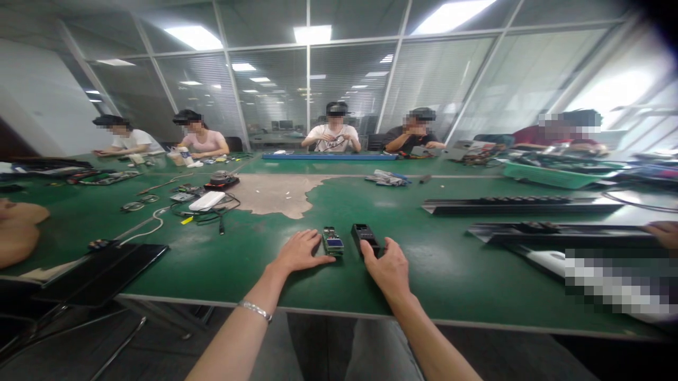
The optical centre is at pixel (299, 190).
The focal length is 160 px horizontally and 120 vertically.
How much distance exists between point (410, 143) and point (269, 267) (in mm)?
2048

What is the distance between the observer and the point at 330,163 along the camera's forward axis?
1620mm

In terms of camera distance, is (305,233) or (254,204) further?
(254,204)

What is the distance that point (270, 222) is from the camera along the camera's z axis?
55.1 centimetres

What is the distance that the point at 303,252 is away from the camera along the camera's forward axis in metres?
0.37

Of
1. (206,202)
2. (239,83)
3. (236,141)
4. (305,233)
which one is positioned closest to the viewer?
(305,233)

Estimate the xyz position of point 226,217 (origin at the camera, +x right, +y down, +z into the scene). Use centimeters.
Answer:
(-26.4, 13.0, 59.0)

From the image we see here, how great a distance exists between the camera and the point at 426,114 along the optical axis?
163.8cm

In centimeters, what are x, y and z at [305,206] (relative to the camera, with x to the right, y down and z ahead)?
(2.6, 9.0, 65.8)

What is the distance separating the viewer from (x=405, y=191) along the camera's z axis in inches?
32.64

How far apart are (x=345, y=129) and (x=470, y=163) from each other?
3.596 ft

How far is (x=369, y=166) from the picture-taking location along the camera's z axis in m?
1.58

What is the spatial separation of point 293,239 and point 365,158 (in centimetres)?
128.0

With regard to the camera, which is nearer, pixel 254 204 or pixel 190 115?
pixel 254 204

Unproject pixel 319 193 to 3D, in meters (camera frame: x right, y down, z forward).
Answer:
(0.094, 0.020, 0.777)

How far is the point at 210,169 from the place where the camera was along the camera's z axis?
1327 millimetres

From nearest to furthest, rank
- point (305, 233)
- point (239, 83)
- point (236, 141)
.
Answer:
point (305, 233) < point (236, 141) < point (239, 83)

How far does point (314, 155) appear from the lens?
1.47 metres

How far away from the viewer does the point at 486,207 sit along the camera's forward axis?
0.56 meters

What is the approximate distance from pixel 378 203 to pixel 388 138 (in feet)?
4.93

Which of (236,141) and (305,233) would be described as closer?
(305,233)

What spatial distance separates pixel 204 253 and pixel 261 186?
497 mm

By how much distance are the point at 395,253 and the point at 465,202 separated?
483 mm
